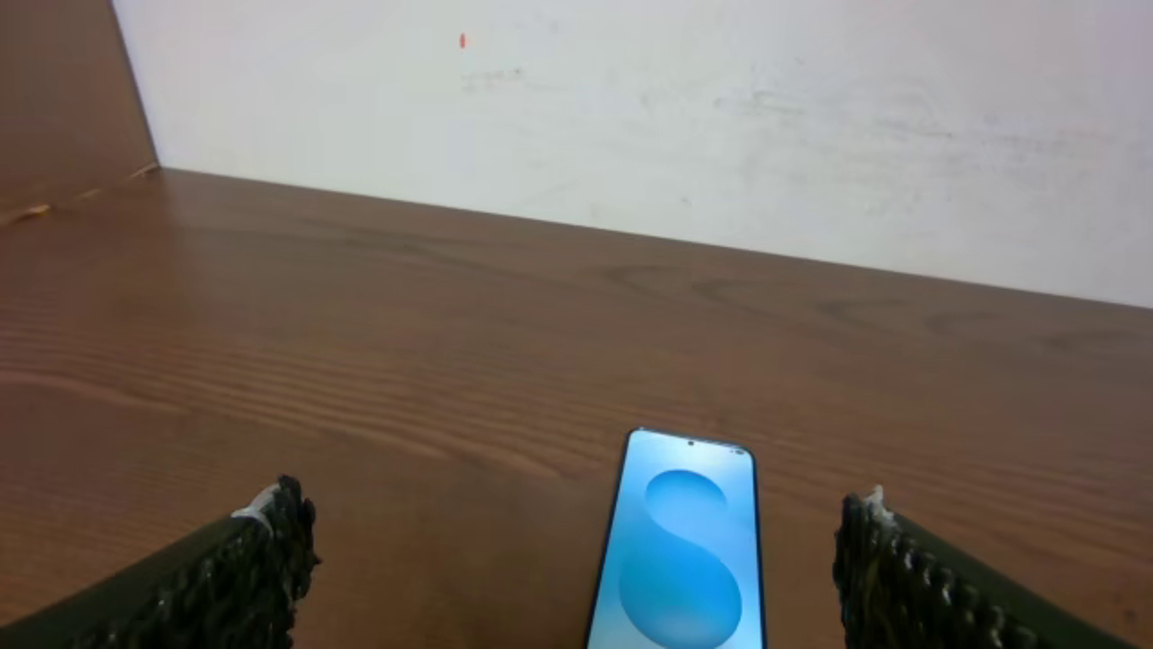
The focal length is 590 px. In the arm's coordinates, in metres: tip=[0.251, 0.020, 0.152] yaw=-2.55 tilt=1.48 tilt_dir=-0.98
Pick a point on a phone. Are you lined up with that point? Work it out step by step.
Phone: at (681, 563)
Where the gripper would land if lowered straight down: below the image
Offset right in the image ~ 0.062 m
Offset up in the image ~ 0.112 m
Image right, in the arm's axes = (cos(yaw), sin(yaw)) = (cos(-2.55), sin(-2.55)) = (-0.830, -0.558)
Image up, in the arm's axes = (-sin(yaw), cos(yaw)) = (0.558, -0.830)
Move = offset right * image right + offset up * image up = 0.062 * (-0.830, -0.558) + 0.112 * (0.558, -0.830) = (0.011, -0.128) m
New position = tip + move = (0.251, 0.020) + (0.011, -0.128) = (0.262, -0.108) m
Length of the move = sqrt(0.011**2 + (-0.128)**2) = 0.128 m
Lined up (within 0.02 m)? 0.128 >= 0.02, so no
